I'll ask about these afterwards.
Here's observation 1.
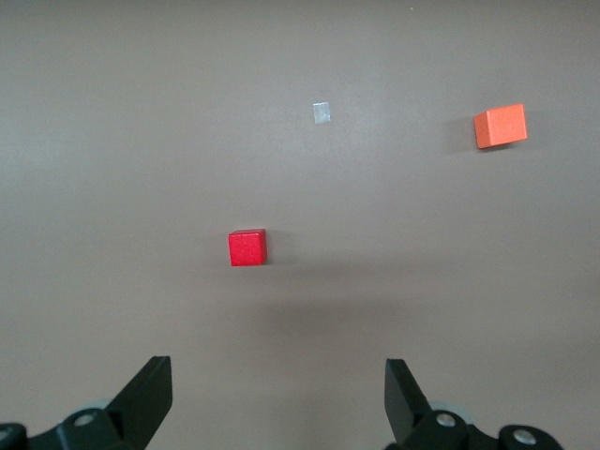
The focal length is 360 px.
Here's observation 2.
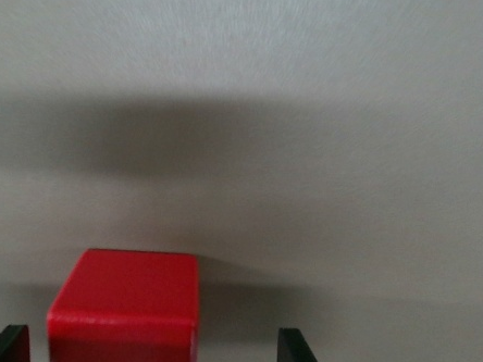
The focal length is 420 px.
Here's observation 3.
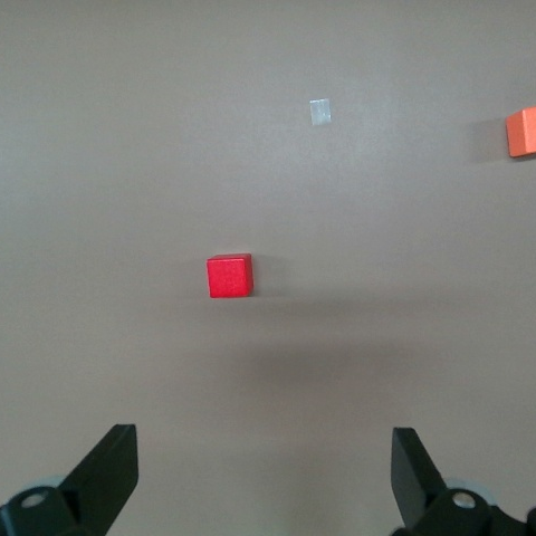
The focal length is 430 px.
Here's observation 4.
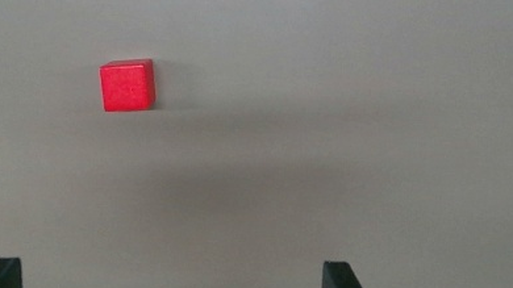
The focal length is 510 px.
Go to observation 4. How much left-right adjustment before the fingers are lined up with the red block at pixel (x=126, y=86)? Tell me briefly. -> Looks like 7.5 cm left.
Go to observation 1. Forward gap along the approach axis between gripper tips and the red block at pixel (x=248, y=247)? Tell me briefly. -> About 38.2 cm.
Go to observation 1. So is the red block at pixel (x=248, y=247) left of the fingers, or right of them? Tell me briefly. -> Hmm, left.
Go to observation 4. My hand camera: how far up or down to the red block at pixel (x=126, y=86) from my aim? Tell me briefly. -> About 2.2 cm up.
